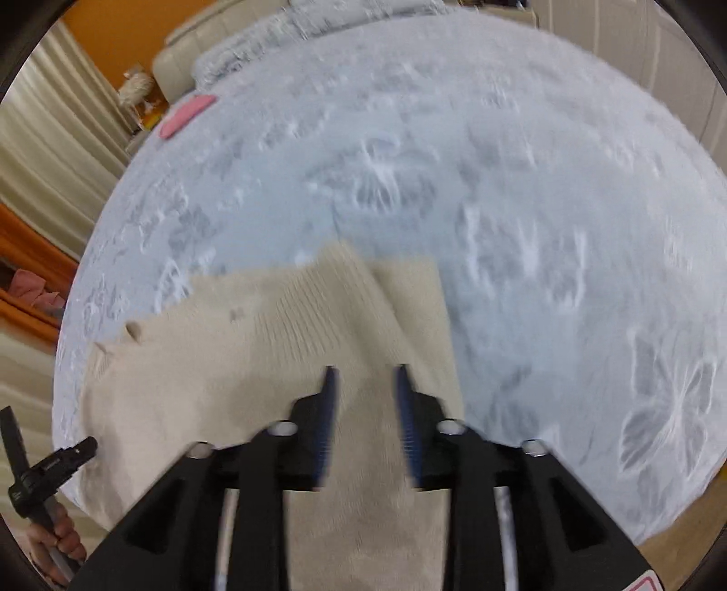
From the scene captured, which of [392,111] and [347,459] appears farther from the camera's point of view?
[392,111]

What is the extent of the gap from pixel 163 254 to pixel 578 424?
516 mm

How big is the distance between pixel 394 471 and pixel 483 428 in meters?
0.073

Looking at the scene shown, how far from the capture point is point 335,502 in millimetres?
121

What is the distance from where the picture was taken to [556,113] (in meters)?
0.256

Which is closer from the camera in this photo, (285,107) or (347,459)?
(347,459)

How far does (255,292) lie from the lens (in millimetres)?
212

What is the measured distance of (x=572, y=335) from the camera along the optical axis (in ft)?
0.538

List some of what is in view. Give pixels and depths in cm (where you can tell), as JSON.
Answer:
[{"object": "bedspread", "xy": [545, 227], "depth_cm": 20.2}, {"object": "cream headboard", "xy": [191, 50]}]

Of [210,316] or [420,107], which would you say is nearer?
[210,316]

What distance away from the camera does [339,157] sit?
0.303 m

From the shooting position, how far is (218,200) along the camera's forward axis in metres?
0.345

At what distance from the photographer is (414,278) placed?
16.6cm

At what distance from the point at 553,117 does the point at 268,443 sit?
0.451 metres

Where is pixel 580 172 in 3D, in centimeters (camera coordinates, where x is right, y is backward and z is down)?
(23.3, -21.2, -14.3)

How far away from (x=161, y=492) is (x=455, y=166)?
0.315 metres

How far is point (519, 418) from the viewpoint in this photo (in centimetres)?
15.5

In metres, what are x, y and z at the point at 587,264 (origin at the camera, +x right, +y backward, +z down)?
(0.185, -0.179, -0.034)
